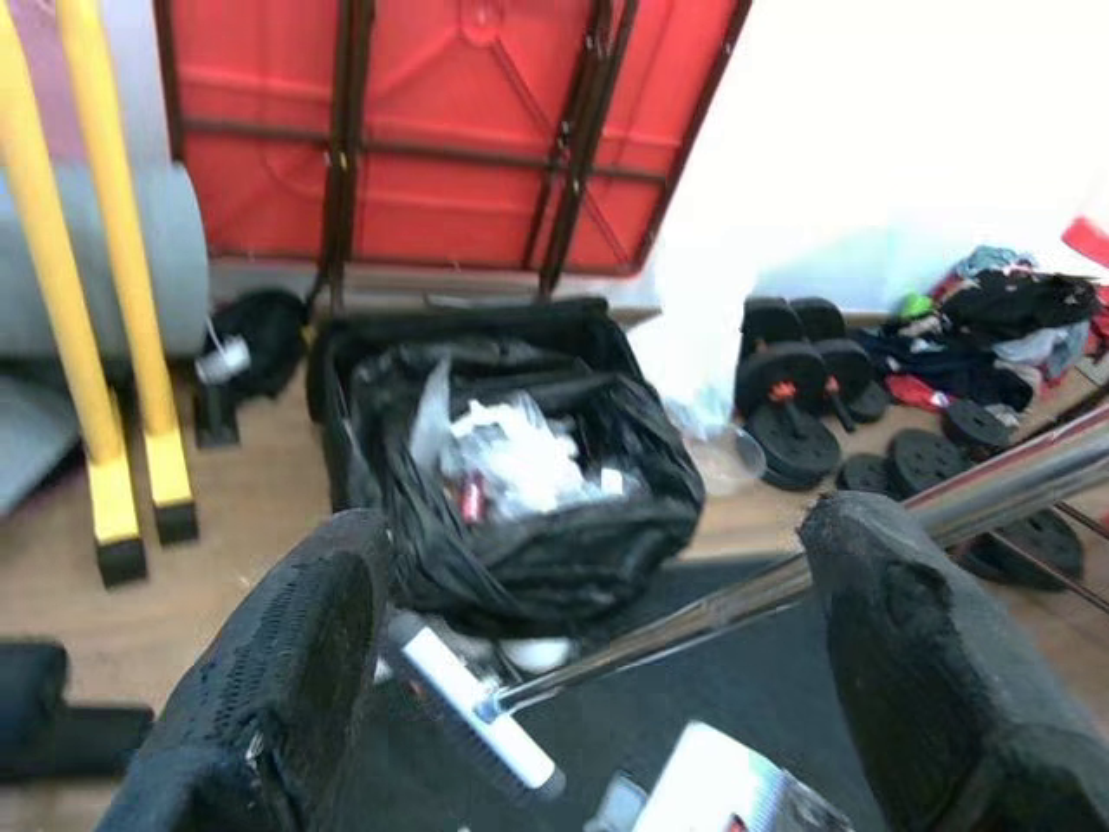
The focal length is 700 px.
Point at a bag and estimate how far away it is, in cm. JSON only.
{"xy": [541, 572], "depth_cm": 91.5}
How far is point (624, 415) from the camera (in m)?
1.075
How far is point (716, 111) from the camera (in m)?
1.320
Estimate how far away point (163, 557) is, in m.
0.954
